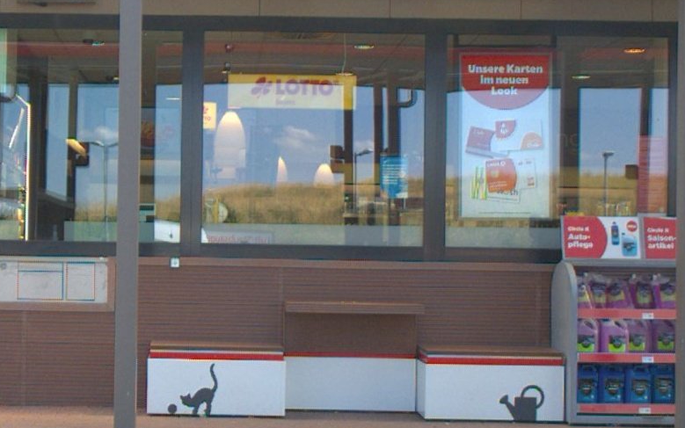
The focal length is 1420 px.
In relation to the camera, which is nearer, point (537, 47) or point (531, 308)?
point (531, 308)

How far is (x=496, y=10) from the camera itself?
36.3 ft

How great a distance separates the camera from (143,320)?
9.17m

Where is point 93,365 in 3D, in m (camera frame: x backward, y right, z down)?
(-10.66, -1.89, 1.09)

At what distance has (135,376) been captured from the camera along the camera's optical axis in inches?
359

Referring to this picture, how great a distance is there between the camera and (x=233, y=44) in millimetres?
13044

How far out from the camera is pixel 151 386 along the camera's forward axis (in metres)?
10.3

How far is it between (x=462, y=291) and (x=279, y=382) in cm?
160

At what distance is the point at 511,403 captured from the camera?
1043 centimetres

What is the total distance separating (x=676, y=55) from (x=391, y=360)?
10.2ft

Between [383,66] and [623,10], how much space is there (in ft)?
13.2

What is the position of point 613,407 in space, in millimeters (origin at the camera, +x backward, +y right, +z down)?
(-10433, 1924, 1324)

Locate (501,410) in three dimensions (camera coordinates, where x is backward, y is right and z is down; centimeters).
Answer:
(-1045, 114, 136)

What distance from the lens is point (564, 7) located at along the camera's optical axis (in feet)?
36.3

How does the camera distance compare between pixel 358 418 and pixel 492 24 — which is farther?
pixel 492 24

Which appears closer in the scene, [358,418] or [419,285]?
[358,418]

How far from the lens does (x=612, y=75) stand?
1545 centimetres

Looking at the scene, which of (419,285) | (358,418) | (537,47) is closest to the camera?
(358,418)

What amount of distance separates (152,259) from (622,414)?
11.8ft

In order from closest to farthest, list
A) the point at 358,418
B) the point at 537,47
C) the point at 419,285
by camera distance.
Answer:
the point at 358,418
the point at 419,285
the point at 537,47

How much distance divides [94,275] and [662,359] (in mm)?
4202

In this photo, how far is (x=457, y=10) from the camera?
1103cm

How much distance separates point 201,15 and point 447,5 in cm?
188
